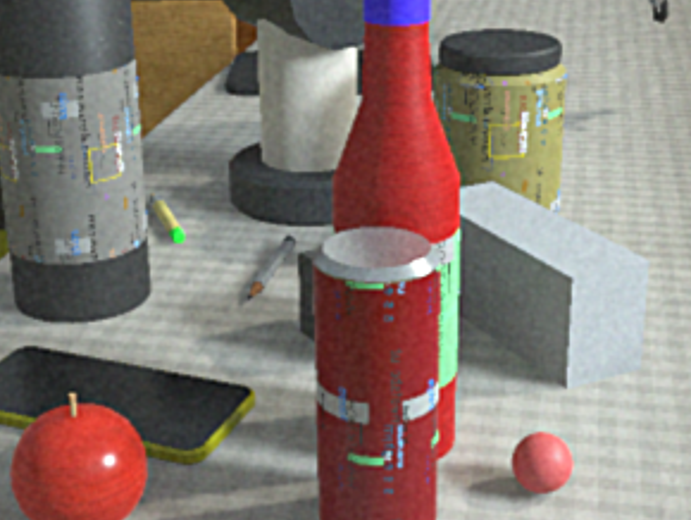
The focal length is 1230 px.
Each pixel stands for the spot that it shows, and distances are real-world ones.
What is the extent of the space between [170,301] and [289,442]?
19.2 centimetres

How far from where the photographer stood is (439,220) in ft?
1.846

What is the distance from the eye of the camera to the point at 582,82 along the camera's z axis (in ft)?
4.216

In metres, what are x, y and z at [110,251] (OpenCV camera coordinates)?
(-0.143, -0.005, 0.750)

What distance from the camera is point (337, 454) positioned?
0.527m

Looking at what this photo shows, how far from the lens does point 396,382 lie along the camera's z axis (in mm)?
508

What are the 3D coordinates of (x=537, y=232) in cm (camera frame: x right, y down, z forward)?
(11.0, -1.6, 71.3)

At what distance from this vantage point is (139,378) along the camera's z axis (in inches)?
26.57

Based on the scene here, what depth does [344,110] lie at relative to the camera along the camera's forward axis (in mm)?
909

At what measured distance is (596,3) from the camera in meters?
1.673

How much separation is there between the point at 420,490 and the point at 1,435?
23.3cm

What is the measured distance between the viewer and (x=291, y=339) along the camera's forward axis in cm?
73.6
